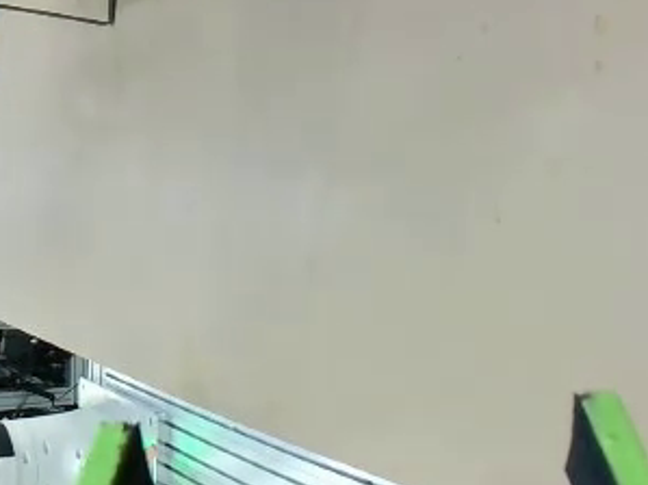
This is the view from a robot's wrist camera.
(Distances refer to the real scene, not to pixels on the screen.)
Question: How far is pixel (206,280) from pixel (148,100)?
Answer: ~8.2 in

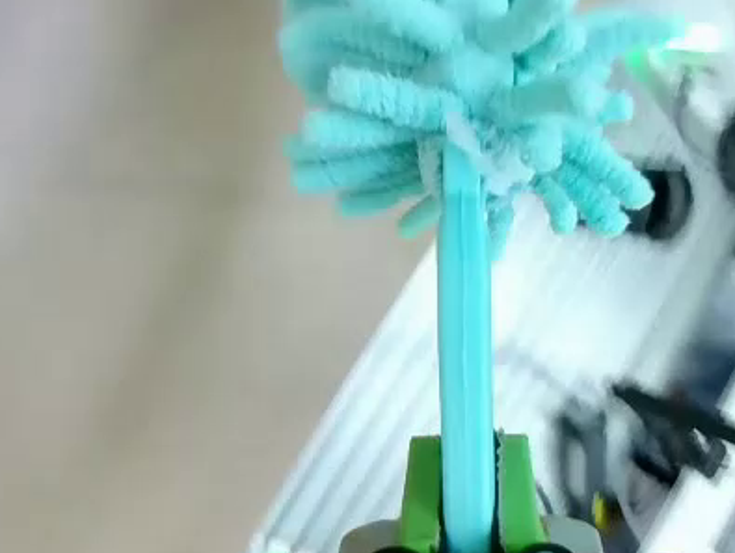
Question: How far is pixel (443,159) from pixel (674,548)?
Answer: ~29.5 in

